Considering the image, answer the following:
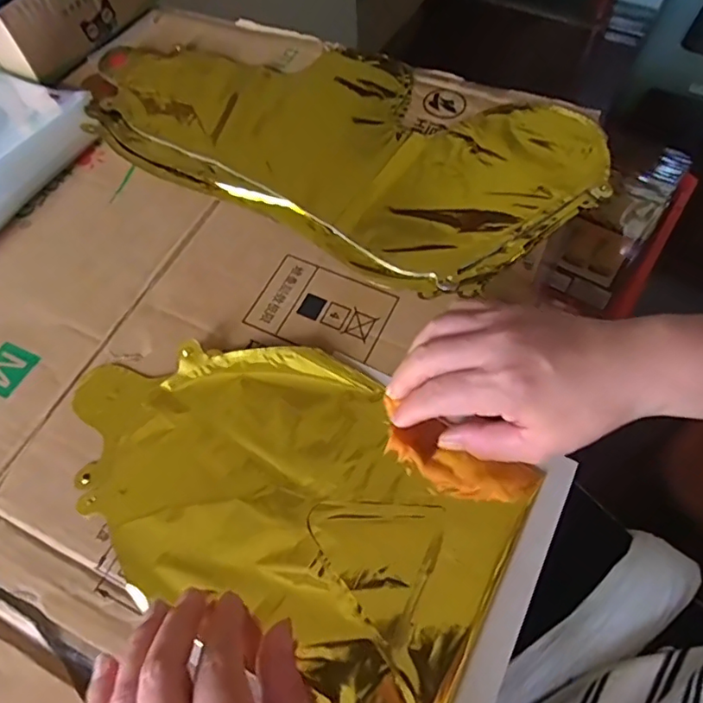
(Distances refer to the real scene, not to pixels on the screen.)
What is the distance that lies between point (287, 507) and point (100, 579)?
0.109 m

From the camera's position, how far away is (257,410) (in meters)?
0.347

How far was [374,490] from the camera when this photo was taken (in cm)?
32.2

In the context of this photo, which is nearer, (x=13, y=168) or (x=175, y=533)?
(x=175, y=533)

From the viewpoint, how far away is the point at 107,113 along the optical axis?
19.44 inches

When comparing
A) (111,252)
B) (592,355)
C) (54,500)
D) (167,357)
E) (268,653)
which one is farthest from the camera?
(111,252)

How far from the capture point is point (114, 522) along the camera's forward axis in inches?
12.12

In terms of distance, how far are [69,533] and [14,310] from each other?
175 mm

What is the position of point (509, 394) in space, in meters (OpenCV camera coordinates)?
(0.079, 0.021, 0.277)

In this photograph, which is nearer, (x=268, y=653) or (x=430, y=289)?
(x=268, y=653)

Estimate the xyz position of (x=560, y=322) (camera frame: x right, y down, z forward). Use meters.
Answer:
(0.112, -0.015, 0.297)

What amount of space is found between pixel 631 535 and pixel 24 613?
433 millimetres

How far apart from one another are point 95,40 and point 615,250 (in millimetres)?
709

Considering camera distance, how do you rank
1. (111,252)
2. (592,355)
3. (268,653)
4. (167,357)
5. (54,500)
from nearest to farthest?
(268,653) < (592,355) < (54,500) < (167,357) < (111,252)

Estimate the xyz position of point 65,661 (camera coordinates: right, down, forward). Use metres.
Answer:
(-0.149, 0.161, 0.288)

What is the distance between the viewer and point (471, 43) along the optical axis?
5.900 feet

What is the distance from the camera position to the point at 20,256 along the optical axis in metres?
0.425

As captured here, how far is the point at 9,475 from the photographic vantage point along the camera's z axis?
13.20 inches

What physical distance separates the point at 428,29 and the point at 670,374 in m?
1.814

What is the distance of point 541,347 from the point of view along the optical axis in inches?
11.09

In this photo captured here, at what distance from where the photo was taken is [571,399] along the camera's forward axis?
27.7cm

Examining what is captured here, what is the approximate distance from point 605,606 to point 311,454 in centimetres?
23.2

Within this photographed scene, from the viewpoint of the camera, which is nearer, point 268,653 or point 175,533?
point 268,653
